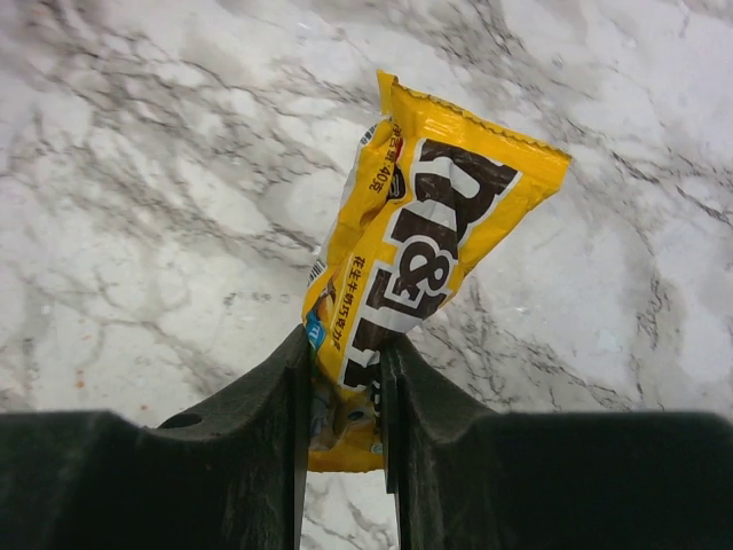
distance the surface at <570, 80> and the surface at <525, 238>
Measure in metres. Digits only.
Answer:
0.095
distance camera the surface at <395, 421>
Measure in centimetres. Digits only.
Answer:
7.6
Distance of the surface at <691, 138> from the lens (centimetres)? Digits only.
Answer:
25.4
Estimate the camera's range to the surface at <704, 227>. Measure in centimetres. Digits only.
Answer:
25.4
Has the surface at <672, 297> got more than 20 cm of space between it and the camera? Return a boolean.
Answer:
True
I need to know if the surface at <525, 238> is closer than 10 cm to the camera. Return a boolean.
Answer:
False
